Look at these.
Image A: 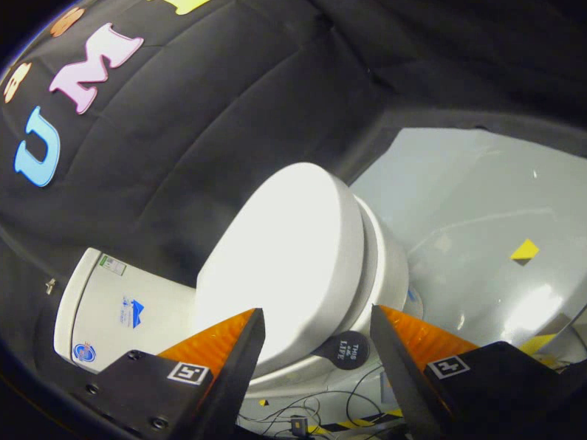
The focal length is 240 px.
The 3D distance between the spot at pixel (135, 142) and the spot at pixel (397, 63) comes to 92.7 cm.
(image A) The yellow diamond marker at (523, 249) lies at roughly 33.5 cm from the camera.
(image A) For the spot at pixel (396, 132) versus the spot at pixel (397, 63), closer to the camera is the spot at pixel (397, 63).
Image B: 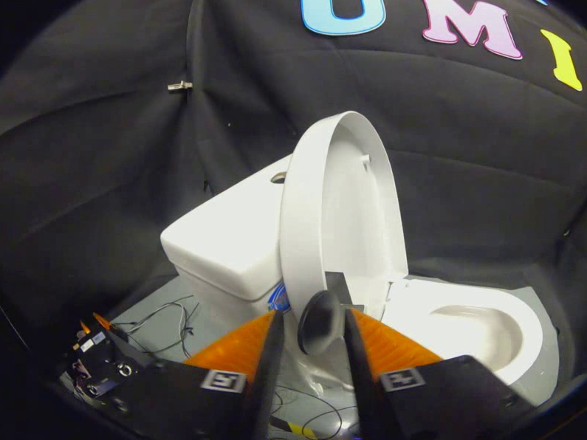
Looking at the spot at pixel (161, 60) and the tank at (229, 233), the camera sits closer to the tank at (229, 233).
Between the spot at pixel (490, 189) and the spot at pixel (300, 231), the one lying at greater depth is the spot at pixel (490, 189).
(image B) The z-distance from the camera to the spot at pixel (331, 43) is 55.6 cm.
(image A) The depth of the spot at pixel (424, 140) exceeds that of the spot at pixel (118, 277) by 27.2 cm.
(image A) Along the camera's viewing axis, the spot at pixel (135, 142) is 63.2 cm out.
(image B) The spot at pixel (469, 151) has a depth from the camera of 58.7 cm.
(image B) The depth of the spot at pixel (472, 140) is 56.2 cm.
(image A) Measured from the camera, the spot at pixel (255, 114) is 71.7 cm away.
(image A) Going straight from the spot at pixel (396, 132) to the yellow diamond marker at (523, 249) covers 70.0 cm.
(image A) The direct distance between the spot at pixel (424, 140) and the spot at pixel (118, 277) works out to 99.3 cm.
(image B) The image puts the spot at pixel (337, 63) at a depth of 59.2 cm.
